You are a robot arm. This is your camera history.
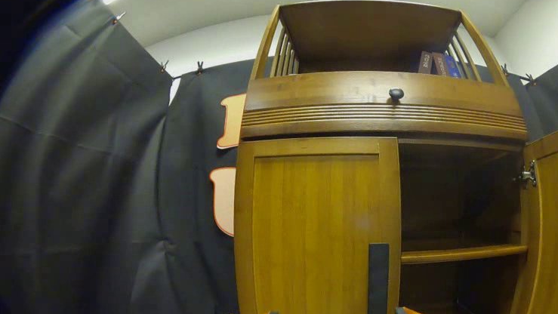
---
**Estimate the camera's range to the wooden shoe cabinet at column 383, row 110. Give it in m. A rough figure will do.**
Roughly 0.39 metres.

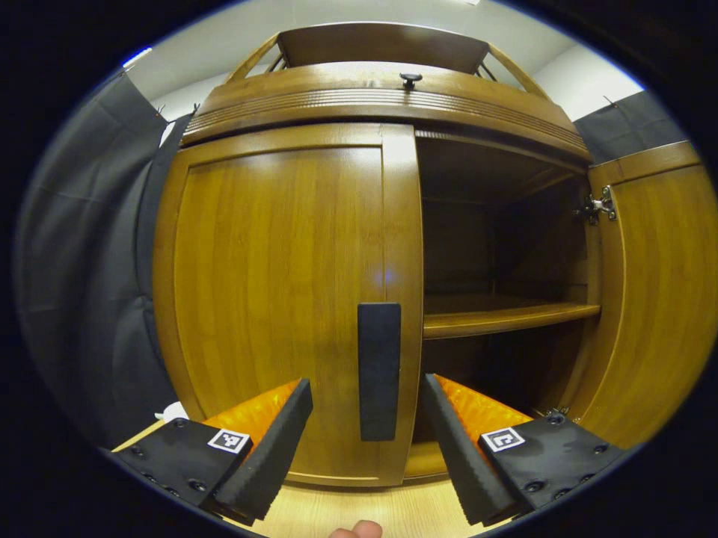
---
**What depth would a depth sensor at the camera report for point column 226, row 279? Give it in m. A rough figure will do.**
Roughly 0.20 metres.

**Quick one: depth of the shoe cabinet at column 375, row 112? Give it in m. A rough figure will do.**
Roughly 0.20 metres.

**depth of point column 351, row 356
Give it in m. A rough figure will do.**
Roughly 0.20 metres.

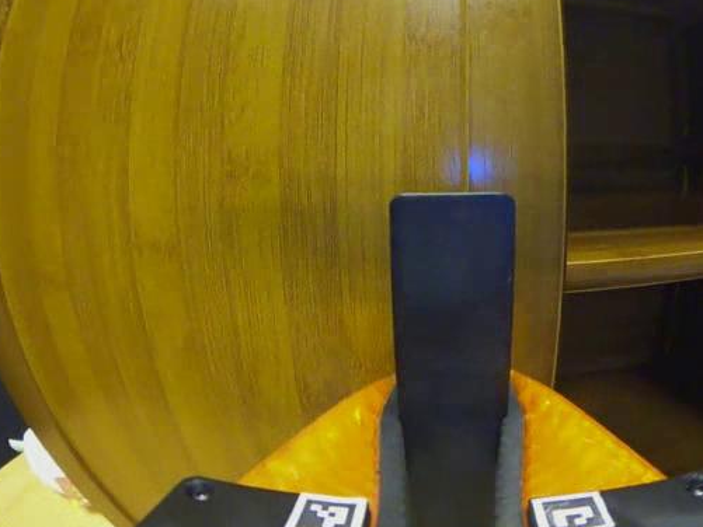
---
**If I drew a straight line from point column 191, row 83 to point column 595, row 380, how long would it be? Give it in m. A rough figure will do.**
Roughly 0.57 metres.

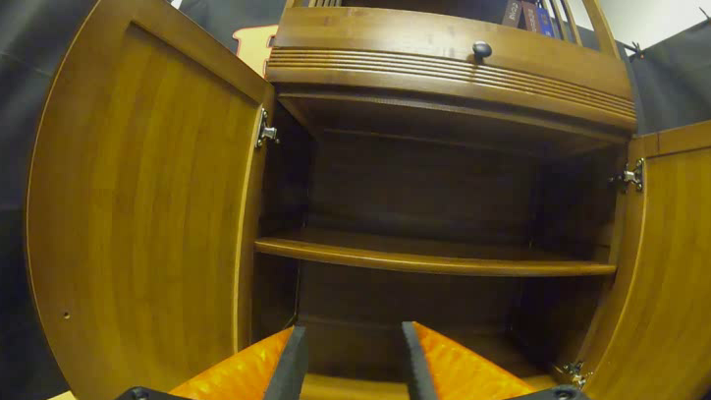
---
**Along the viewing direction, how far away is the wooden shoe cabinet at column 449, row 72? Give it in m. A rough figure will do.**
Roughly 0.36 metres.

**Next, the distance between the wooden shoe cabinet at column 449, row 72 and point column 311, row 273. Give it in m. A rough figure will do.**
Roughly 0.56 metres.

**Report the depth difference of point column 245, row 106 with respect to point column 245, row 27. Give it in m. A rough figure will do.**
Roughly -0.55 metres.

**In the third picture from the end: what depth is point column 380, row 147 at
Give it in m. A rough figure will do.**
Roughly 0.20 metres.

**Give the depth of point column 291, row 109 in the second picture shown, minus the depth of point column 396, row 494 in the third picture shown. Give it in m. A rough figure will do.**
0.11 metres.

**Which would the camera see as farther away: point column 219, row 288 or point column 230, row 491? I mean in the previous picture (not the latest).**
Point column 219, row 288.

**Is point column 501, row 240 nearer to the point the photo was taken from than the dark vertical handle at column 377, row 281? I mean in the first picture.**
No.

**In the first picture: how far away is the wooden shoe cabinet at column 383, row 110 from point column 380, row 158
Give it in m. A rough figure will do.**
Roughly 0.10 metres.

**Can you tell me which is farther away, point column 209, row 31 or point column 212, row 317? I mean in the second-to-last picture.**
Point column 212, row 317.

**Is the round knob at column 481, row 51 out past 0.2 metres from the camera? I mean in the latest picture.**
Yes.

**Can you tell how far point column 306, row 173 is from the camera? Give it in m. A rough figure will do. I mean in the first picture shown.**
Roughly 0.40 metres.

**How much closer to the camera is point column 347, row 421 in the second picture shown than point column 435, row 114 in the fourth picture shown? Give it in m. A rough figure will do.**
0.20 metres.

